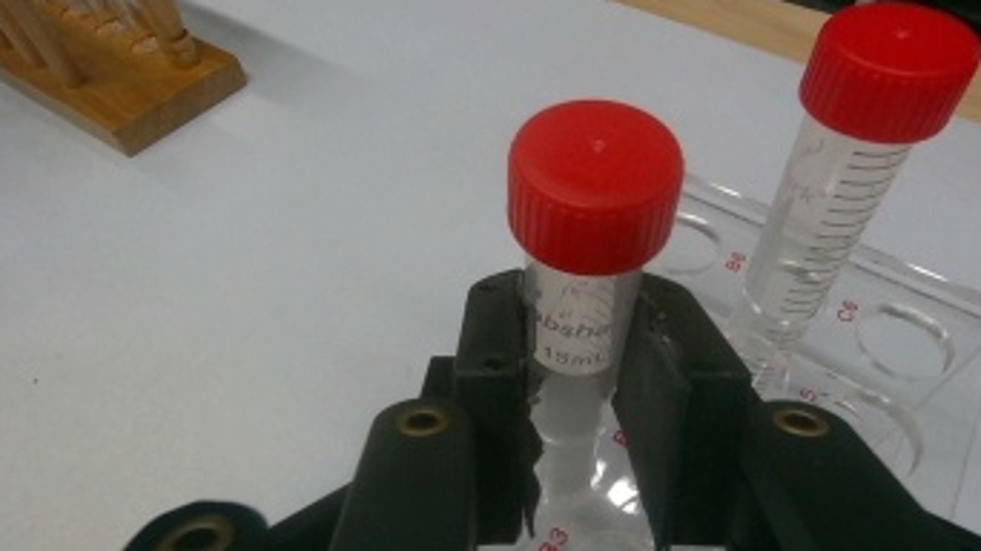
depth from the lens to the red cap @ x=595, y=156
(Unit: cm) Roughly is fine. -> Looks like 6 centimetres.
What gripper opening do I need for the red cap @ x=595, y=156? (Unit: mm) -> I'd say 17 millimetres.
